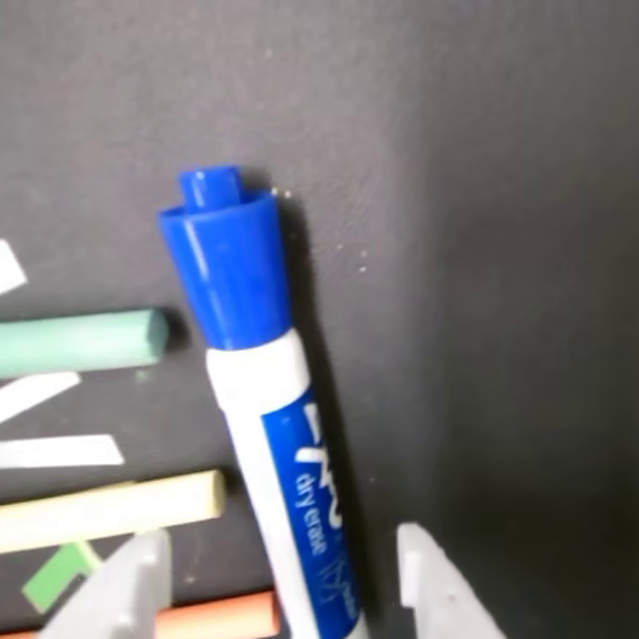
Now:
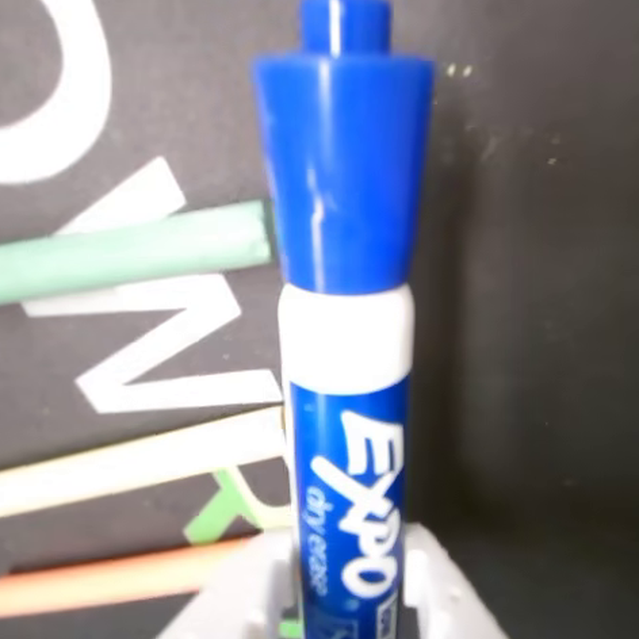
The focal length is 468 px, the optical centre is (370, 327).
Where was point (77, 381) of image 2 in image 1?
out of view
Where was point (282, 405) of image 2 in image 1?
[121, 468]
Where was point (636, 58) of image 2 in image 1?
[424, 198]
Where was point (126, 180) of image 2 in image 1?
out of view
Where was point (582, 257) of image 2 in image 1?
[393, 347]
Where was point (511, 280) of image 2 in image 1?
[334, 363]
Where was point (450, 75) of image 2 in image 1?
[273, 196]
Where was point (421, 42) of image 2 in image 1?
[247, 169]
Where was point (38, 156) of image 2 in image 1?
out of view
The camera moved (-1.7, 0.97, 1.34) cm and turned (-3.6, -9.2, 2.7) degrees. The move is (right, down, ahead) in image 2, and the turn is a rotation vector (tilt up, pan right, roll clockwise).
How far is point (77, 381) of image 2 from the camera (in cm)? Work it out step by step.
Same point in image 1: out of view, so can't triangulate
Depth ≈ 9.6 cm
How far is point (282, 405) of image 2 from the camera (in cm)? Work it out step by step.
Same point in image 1: (121, 468)
Lens distortion: small
Without the rotation = (121, 468) rotated by (3.6, 9.2, -2.7) degrees = (219, 437)
Shift in x = 219 - 282 = -63 px
Pixels from centre = 219 - 370 = -151 px
Depth = (focal length * move right - pixels from centre * move ahead) / shift = (468 * (-1.7) - (-151) * 1.34) / (-63) = (-795.6 - (-202.34)) / (-63) = -593.26 / (-63) = 9.4 cm
